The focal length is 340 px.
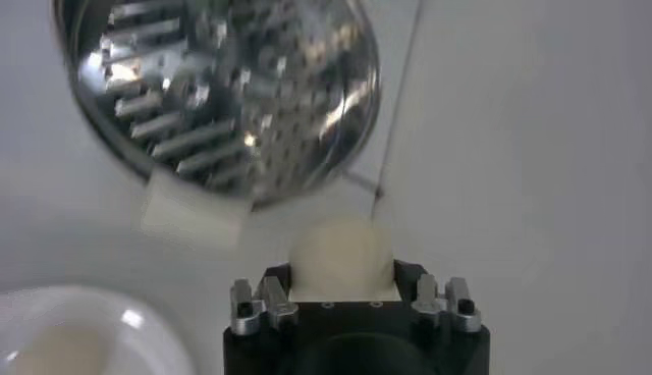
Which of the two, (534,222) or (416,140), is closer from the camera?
(534,222)

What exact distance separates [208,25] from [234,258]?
303 mm

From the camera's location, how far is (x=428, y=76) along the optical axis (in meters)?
0.650

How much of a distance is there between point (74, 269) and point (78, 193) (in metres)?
0.092

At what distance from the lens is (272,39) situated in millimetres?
395

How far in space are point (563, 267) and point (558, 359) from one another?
0.088 m

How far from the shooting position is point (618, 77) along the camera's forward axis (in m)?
0.364

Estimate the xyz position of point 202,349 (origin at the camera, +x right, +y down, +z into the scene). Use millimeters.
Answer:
(-170, 209, 450)

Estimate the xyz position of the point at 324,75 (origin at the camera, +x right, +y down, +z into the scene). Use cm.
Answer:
(-0.5, -14.4, 41.1)

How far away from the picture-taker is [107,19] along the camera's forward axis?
0.311 meters

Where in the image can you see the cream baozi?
(340, 257)

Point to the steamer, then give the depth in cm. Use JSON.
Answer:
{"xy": [219, 93], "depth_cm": 35.7}

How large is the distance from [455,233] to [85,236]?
478 millimetres

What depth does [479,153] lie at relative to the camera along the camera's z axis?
0.487 meters

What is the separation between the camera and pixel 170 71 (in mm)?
334

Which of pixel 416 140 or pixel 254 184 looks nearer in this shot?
pixel 254 184

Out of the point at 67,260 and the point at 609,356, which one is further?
the point at 67,260

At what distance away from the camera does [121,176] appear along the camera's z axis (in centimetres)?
43.1

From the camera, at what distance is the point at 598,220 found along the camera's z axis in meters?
0.328
